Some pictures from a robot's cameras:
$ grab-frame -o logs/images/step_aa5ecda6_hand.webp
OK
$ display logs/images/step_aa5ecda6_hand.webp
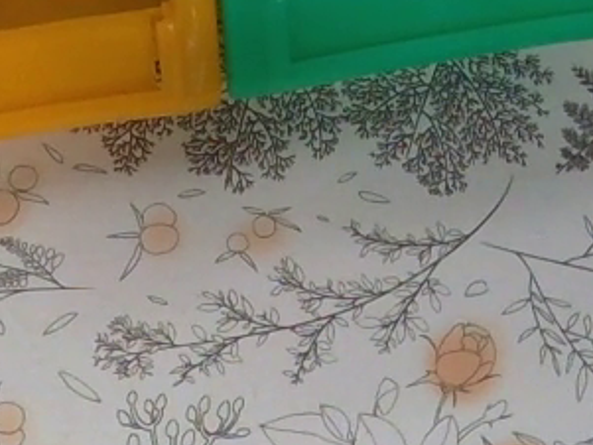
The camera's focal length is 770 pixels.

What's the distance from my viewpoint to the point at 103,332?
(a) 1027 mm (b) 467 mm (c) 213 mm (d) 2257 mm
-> c
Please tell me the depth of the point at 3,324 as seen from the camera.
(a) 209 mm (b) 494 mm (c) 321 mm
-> a
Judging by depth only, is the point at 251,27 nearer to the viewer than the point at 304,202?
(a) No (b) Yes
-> b
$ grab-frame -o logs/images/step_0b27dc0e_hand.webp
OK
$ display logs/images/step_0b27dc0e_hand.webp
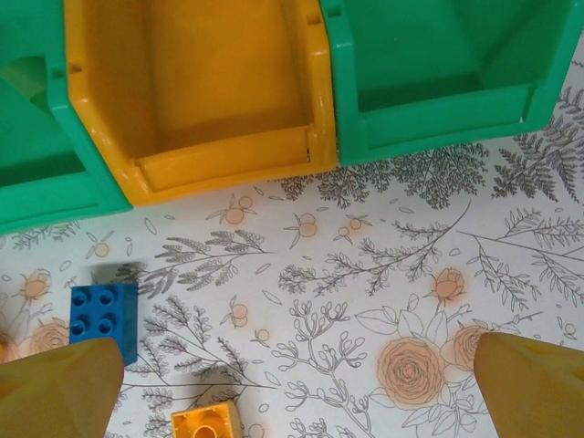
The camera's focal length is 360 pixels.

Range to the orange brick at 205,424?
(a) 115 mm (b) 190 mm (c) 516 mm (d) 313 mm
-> b
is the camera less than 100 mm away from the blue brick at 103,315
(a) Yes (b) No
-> b
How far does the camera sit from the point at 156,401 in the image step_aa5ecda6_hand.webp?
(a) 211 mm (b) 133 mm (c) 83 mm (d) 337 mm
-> a
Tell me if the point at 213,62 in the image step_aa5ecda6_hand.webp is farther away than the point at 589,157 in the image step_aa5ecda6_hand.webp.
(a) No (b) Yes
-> a
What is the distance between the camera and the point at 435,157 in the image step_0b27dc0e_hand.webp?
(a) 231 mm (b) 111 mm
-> a
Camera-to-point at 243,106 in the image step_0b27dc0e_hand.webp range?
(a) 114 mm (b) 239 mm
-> b
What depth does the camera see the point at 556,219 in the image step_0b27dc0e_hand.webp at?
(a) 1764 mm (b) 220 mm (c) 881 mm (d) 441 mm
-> b
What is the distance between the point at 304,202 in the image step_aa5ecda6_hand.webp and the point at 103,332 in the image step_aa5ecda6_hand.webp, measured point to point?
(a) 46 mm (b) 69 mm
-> b
